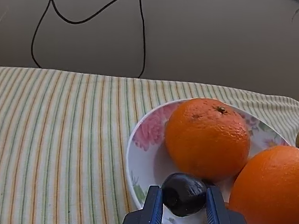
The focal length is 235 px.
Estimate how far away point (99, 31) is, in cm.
40.8
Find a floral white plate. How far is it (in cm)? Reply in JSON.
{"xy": [147, 127], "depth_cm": 19.6}
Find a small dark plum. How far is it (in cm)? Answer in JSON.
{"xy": [183, 199], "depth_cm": 11.3}
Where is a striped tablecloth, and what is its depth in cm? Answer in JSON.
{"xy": [36, 127], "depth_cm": 19.1}
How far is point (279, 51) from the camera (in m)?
0.541
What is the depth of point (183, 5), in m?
0.412
